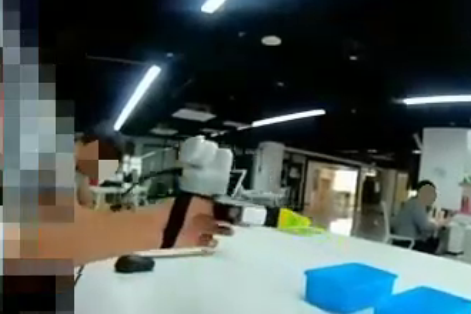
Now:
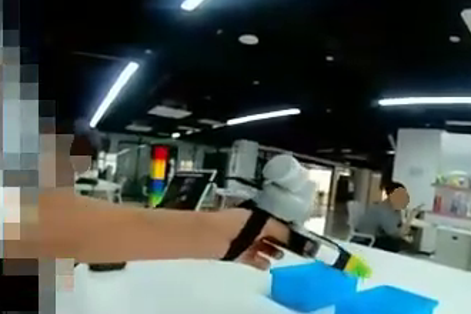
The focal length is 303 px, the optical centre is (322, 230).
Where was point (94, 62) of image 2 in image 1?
[117, 66]
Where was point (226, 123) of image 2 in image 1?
[251, 125]
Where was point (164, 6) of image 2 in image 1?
[184, 9]
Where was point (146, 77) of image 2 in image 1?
[169, 80]
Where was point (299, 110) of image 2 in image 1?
[323, 111]
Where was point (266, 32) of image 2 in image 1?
[287, 33]
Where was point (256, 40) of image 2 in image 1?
[278, 41]
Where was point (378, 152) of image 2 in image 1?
[404, 151]
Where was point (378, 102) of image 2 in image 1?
[403, 101]
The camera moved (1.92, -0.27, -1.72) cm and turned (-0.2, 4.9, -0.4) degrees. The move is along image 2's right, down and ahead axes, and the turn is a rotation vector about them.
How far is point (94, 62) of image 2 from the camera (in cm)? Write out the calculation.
In image 1: (117, 66)
Lens distortion: too large to triangulate
Depth by eye ≈ 283.5 cm
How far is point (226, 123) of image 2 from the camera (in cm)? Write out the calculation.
In image 1: (251, 125)
Lens distortion: too large to triangulate
Depth by eye ≈ 474.1 cm
